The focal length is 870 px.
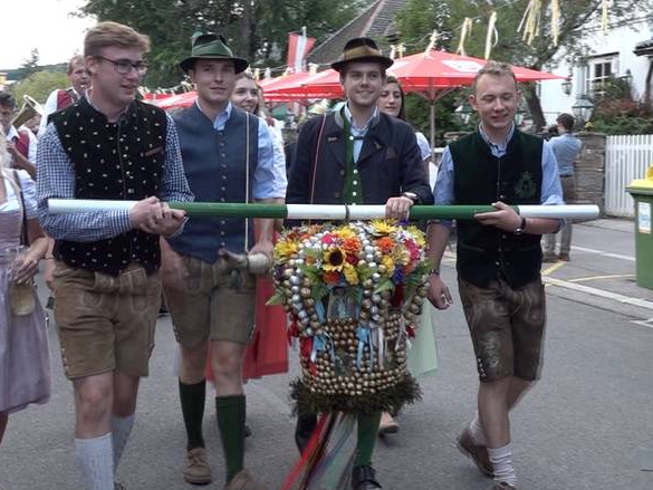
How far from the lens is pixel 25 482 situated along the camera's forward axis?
4.26 m

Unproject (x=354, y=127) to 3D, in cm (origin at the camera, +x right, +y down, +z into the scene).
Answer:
(14, -57, 425)

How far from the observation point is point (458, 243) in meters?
4.12

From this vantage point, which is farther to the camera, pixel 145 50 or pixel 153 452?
pixel 153 452

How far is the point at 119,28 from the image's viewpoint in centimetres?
341

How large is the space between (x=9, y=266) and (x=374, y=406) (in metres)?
1.64

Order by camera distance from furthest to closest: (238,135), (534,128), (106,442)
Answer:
1. (534,128)
2. (238,135)
3. (106,442)

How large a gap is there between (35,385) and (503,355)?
6.70 ft

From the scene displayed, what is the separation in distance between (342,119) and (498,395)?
59.1 inches

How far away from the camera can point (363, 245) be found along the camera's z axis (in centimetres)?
354

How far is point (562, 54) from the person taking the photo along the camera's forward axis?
63.7ft

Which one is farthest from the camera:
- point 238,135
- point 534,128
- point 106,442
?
point 534,128

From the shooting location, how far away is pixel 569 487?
4211 millimetres

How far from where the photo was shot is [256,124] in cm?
424

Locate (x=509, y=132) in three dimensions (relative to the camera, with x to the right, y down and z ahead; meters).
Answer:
(0.84, -0.52, 3.98)

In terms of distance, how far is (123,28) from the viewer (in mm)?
3456

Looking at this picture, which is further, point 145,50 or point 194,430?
point 194,430

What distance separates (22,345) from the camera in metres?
3.66

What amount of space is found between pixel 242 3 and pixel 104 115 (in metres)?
40.5

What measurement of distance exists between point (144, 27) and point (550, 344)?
40.0 metres

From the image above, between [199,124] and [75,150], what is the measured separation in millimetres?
810

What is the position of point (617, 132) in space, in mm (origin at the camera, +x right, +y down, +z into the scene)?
(6395, -2475, 19100)

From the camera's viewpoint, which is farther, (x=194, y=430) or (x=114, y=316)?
(x=194, y=430)
